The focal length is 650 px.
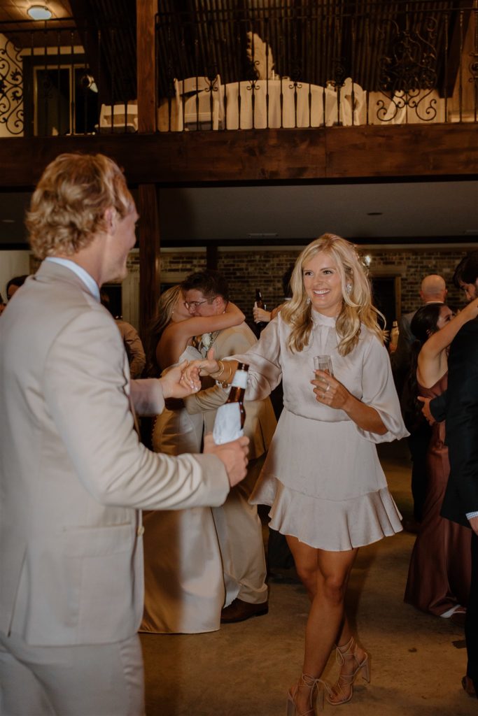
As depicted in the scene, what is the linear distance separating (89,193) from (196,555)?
2213mm

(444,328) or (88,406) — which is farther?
(444,328)

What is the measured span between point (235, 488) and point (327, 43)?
842 cm

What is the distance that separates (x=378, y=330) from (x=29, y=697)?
1.67 metres

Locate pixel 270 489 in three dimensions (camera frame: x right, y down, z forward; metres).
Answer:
(0.12, 0.51, 2.53)

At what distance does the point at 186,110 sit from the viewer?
7.28 metres

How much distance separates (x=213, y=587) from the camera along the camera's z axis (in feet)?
10.1

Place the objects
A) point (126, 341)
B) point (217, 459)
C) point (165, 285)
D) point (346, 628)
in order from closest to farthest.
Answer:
point (217, 459)
point (346, 628)
point (126, 341)
point (165, 285)

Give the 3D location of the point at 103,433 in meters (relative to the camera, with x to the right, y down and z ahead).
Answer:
(-0.24, 0.13, 1.15)

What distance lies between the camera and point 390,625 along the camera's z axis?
3305mm

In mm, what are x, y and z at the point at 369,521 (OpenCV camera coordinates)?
(463, 581, 2324)

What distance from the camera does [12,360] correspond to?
1239 mm

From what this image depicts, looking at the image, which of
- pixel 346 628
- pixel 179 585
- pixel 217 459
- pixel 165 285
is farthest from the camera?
pixel 165 285

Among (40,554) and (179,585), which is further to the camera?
(179,585)

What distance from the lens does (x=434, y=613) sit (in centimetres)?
340

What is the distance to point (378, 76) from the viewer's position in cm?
1048

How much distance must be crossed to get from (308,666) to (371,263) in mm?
11277

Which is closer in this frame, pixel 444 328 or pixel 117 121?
pixel 444 328

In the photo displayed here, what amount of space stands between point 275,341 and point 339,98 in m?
4.77

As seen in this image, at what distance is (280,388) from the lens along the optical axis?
596 cm

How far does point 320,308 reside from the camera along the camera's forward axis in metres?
2.42

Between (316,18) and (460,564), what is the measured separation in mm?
5765

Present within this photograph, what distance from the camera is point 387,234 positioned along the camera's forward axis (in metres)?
10.5
